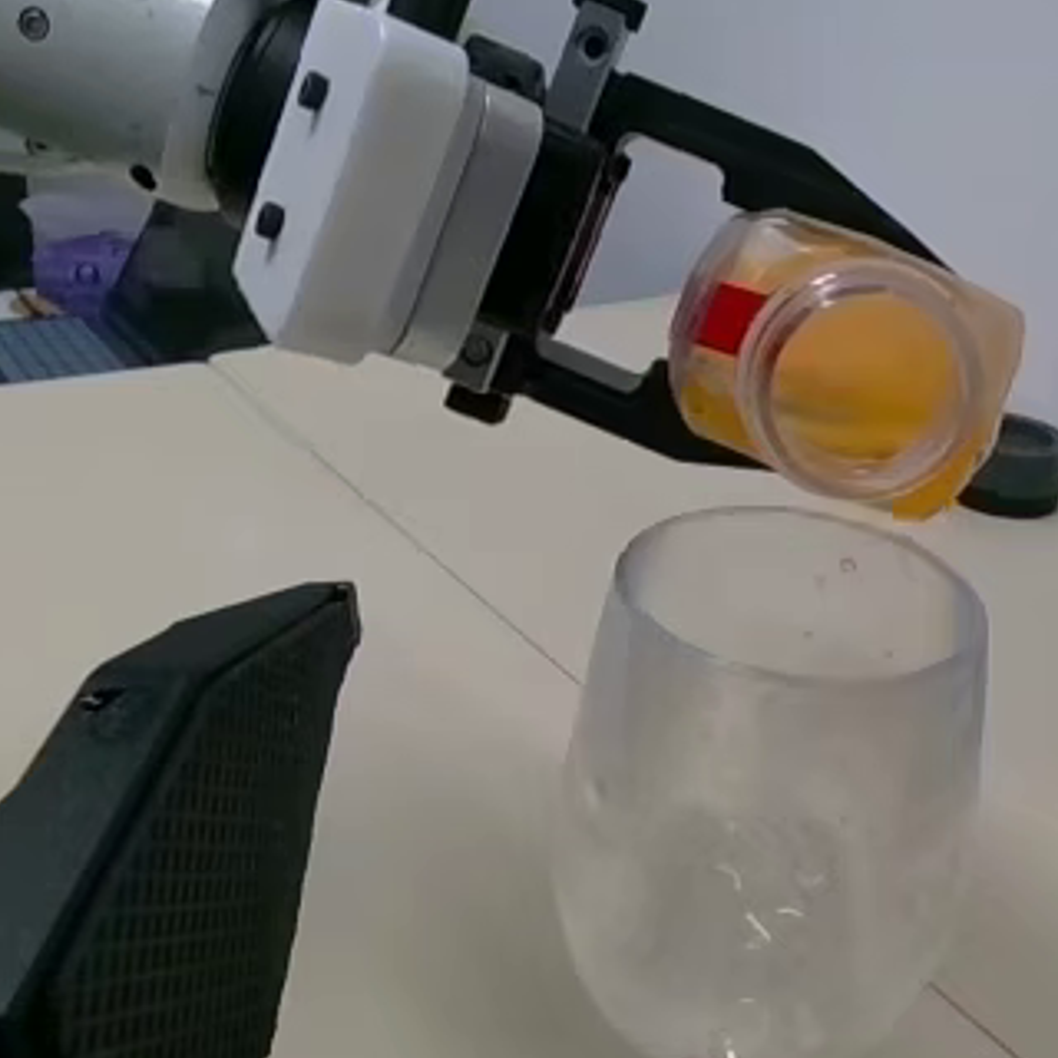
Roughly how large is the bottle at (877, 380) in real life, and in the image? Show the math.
Real size ≈ 5.8 cm
Edges: (685, 295), (996, 433)
Size in the image = sqrt((996 - 685)^2 + (433 - 295)^2) = 340 px
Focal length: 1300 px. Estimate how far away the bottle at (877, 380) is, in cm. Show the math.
Depth = focal length * real size / size in the image = 1300 * 5.8 / 340 = 22.2 cm
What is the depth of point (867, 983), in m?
0.22
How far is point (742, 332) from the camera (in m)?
0.22
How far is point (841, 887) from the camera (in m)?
0.21
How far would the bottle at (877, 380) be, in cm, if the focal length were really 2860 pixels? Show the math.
Depth = focal length * real size / size in the image = 2860 * 5.8 / 340 = 48.8 cm
